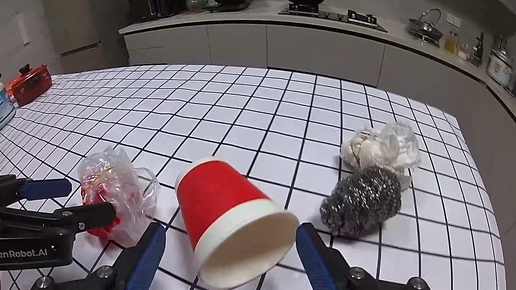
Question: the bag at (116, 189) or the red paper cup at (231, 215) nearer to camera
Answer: The red paper cup

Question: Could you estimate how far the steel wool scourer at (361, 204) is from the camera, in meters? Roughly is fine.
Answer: 0.14 meters

